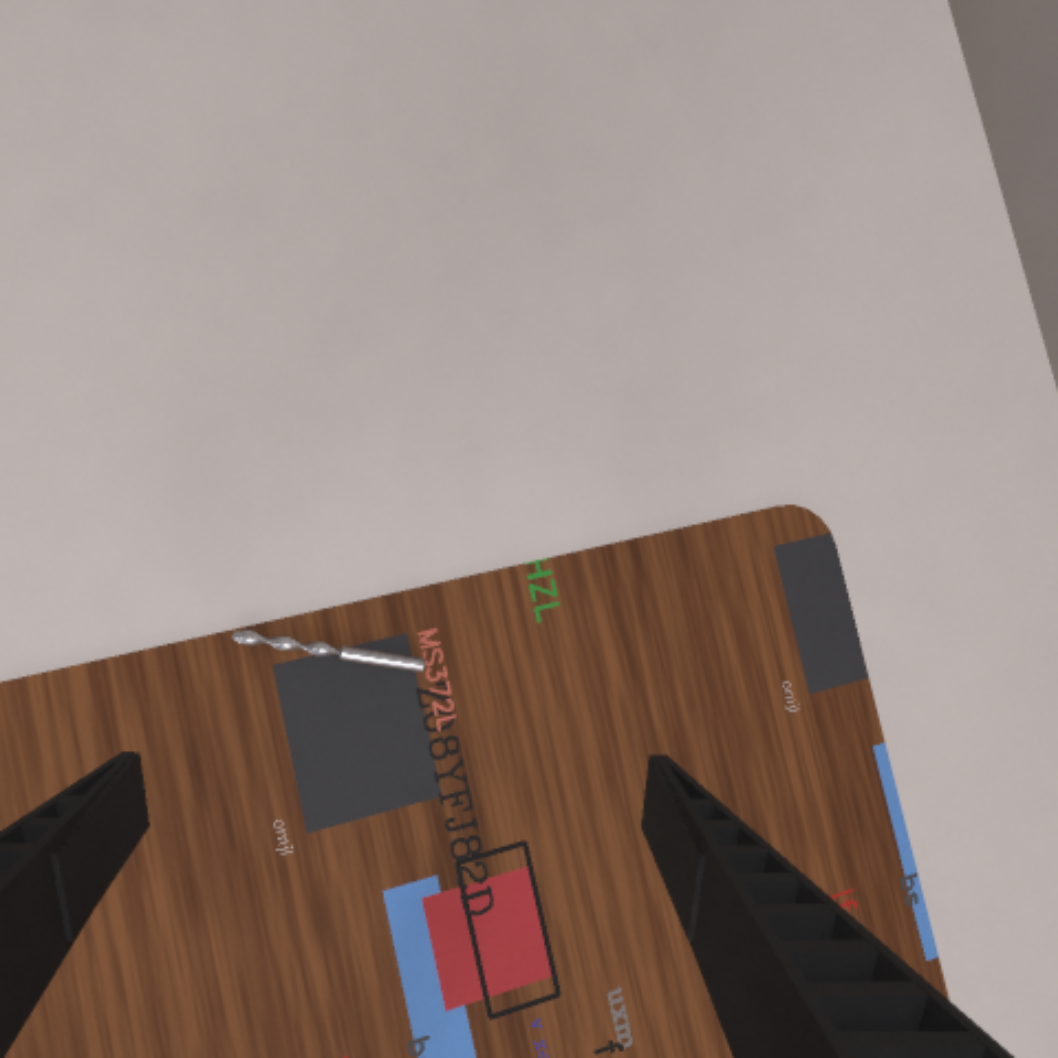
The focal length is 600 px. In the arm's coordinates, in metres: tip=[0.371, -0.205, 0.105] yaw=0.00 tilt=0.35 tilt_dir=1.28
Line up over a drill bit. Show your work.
Drill bit: pixel (327, 651)
Spot straight below the gripper: (394, 723)
Gap right in the image ≈ -0.020 m
Gap up in the image ≈ 0.021 m
Image right, in the arm's axes = (cos(yaw), sin(yaw)) = (cos(0.00), sin(0.00)) = (1.000, 0.000)
Image up, in the arm's axes = (-sin(yaw), cos(yaw)) = (0.000, 1.000)
Move = gap right × image right + gap up × image up = -0.020 × (1.000, 0.000) + 0.021 × (0.000, 1.000) = (-0.020, 0.021) m
Goal = tip + move = (0.371, -0.205) + (-0.020, 0.021) = (0.351, -0.184) m
Distance to move = √((-0.020)² + 0.021²) = 0.029 m
Lined up already (within 0.02 m)? 0.029 ≥ 0.02, so no
